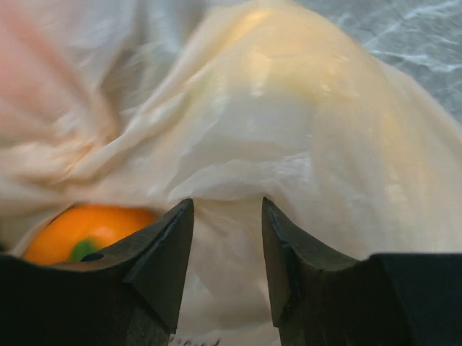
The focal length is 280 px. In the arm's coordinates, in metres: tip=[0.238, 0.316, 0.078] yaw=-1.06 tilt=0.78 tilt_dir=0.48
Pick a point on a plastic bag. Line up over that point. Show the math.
Plastic bag: at (271, 106)
Going straight down, the gripper lands at: (227, 197)
Error right in the image ≈ 0.026 m
Error up in the image ≈ 0.055 m
Image right, in the arm's axes = (cos(yaw), sin(yaw)) = (cos(-1.06), sin(-1.06)) = (0.489, -0.872)
Image up, in the arm's axes = (-sin(yaw), cos(yaw)) = (0.872, 0.489)
Move = error right · image right + error up · image up = 0.026 · (0.489, -0.872) + 0.055 · (0.872, 0.489) = (0.061, 0.004) m
Target = tip + move = (0.238, 0.316) + (0.061, 0.004) = (0.299, 0.320) m
Distance to move = √(0.061² + 0.004²) = 0.061 m
Lined up already (within 0.02 m)? 0.061 ≥ 0.02, so no
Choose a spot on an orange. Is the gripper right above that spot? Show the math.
Orange: at (84, 230)
Going straight down, the gripper lands at: (227, 197)
Error right in the image ≈ -0.086 m
Error up in the image ≈ -0.018 m
Image right, in the arm's axes = (cos(yaw), sin(yaw)) = (cos(-1.06), sin(-1.06)) = (0.489, -0.872)
Image up, in the arm's axes = (-sin(yaw), cos(yaw)) = (0.872, 0.489)
Move = error right · image right + error up · image up = -0.086 · (0.489, -0.872) + (-0.018) · (0.872, 0.489) = (-0.058, 0.066) m
Target = tip + move = (0.238, 0.316) + (-0.058, 0.066) = (0.180, 0.382) m
Distance to move = √((-0.058)² + 0.066²) = 0.088 m
Lined up (within 0.02 m)? 0.088 ≥ 0.02, so no
